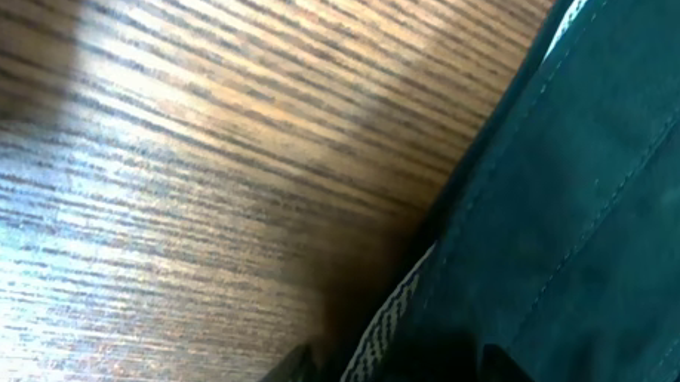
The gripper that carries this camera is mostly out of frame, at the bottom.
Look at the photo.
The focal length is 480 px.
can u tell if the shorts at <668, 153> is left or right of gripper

right

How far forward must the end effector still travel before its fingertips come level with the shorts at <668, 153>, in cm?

4.4 cm

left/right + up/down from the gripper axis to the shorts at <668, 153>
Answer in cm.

right: 6.9 cm, then up: 2.9 cm

